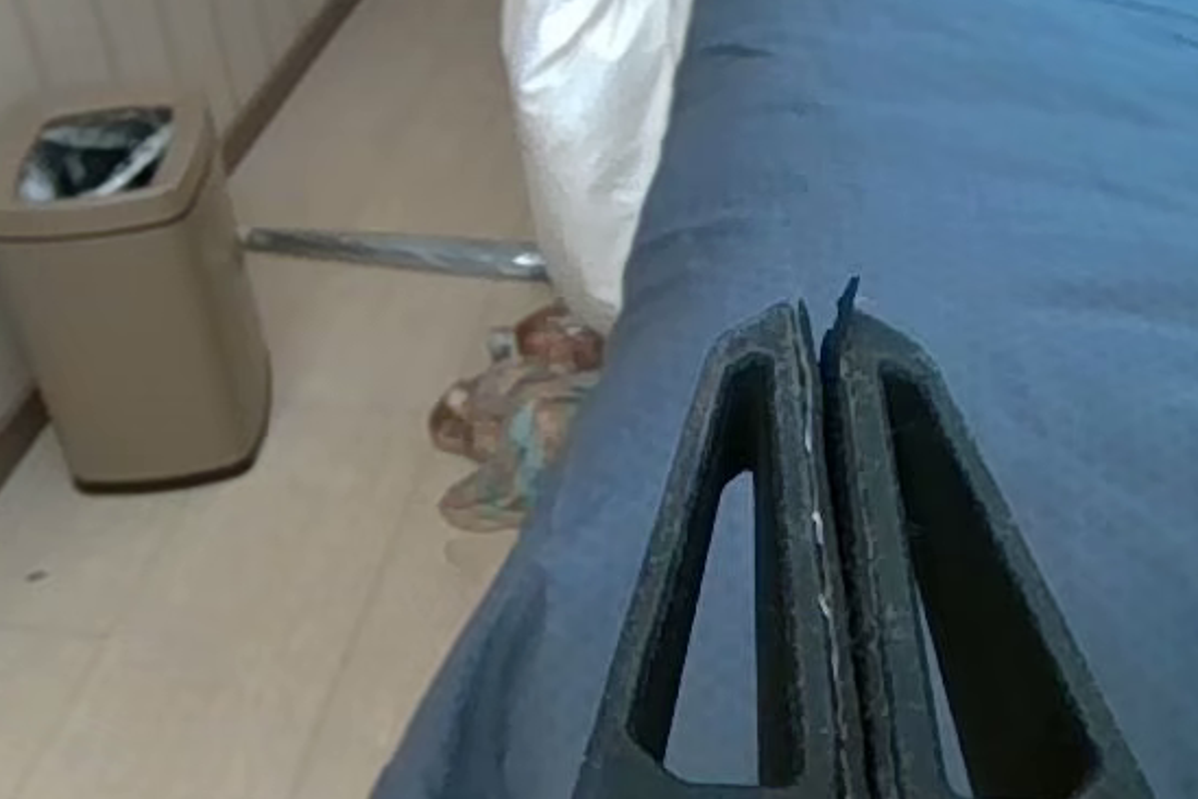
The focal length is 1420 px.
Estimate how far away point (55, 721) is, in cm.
100.6
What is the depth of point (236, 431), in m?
1.195
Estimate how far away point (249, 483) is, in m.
1.197
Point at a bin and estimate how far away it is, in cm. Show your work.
Position in the image: (121, 260)
Edge pixels: (78, 99), (169, 484)
Span in pixels = sqrt((169 - 78)^2 + (484 - 99)^2) = 396 px
Physical span: about 32.2 cm
Distance from the camera = focal length * physical span / span in pixels = 1420 * 32.2 / 396 = 115.5 cm
